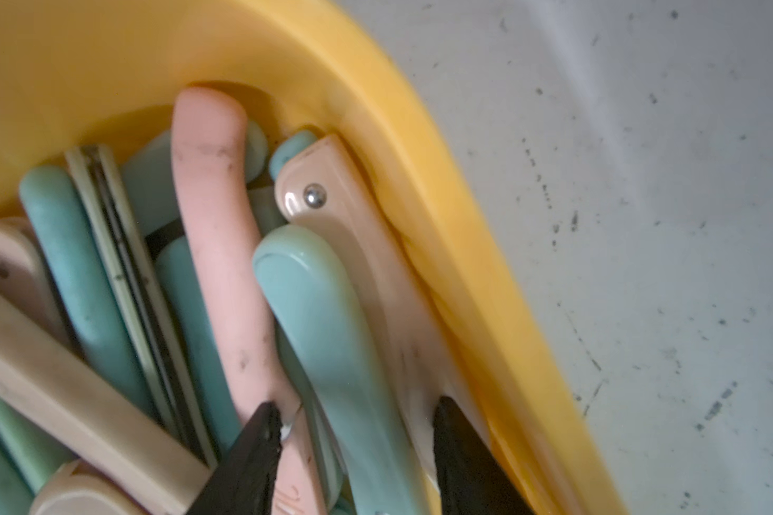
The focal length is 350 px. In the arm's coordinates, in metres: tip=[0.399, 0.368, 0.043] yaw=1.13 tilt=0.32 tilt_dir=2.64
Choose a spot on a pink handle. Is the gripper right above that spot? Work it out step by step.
Pink handle: at (208, 118)
Going straight down, the gripper lands at: (351, 423)
Error right in the picture ≈ -0.034 m
Error up in the picture ≈ 0.074 m
Picture right, in the arm's axes = (cos(yaw), sin(yaw)) = (cos(1.13), sin(1.13)) = (0.427, 0.904)
Picture up, in the arm's axes = (-sin(yaw), cos(yaw)) = (-0.904, 0.427)
Move = error right * picture right + error up * picture up = -0.034 * (0.427, 0.904) + 0.074 * (-0.904, 0.427) = (-0.081, 0.001) m
Goal = tip + move = (0.399, 0.368) + (-0.081, 0.001) = (0.318, 0.369) m
Distance to move = sqrt((-0.081)^2 + 0.001^2) = 0.081 m
Lined up (within 0.02 m)? 0.081 >= 0.02, so no
